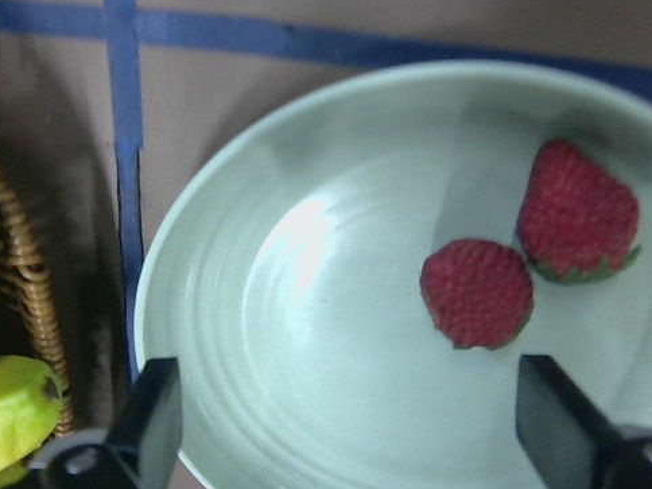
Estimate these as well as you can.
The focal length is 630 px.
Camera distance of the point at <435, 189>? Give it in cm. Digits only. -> 18.4
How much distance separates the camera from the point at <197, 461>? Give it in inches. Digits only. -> 8.9
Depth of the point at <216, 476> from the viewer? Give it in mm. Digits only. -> 230
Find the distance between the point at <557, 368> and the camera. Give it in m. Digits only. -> 0.139
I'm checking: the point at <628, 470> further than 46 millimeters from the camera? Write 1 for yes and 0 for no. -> 1
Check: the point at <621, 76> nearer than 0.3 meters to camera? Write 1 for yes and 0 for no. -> 1
